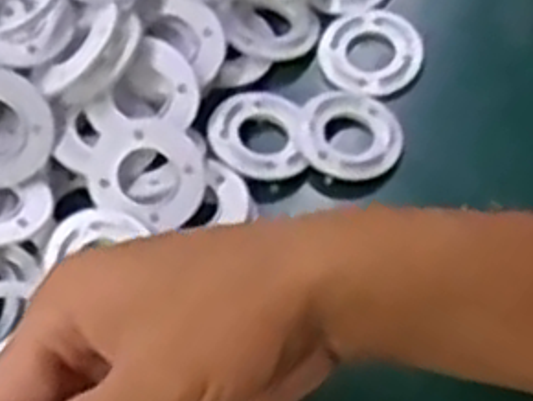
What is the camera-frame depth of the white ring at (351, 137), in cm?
47.0
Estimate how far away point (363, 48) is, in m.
0.490
